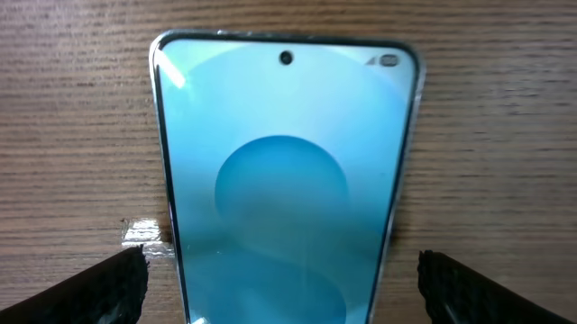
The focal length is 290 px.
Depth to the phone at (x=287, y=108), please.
The camera is 0.083 m from the phone at (x=287, y=108).

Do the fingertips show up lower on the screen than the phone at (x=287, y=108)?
Yes.

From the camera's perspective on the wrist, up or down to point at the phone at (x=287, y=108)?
Looks like up.

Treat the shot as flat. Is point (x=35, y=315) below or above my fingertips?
In the shot, point (x=35, y=315) is below the fingertips.

